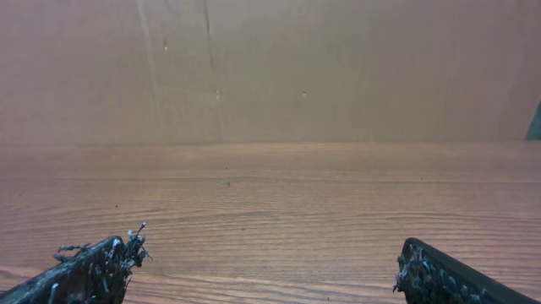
Question: How much is the distance from point x=292, y=116 to point x=115, y=105, in cm?
Answer: 42.0 cm

Question: Report the point-to-point distance between point x=170, y=51 and point x=288, y=51. [cm]
Answer: 25.2 cm

Question: Report the depth value at point x=237, y=262. [cm]
Answer: 32.8 cm

